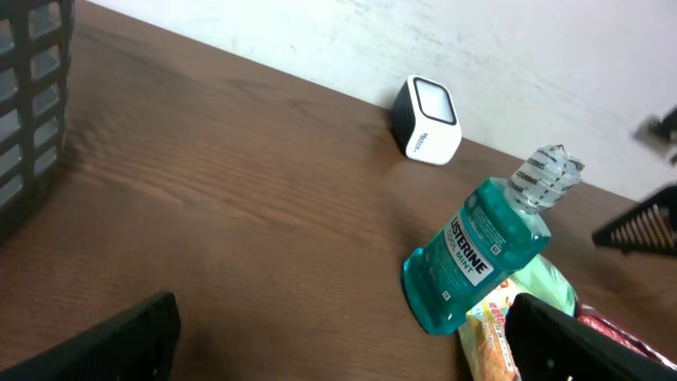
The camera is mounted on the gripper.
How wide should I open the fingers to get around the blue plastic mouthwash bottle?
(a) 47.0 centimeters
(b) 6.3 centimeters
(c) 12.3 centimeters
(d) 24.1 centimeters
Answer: b
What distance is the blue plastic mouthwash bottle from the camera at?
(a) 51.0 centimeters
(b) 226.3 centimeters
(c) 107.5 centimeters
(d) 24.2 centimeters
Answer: d
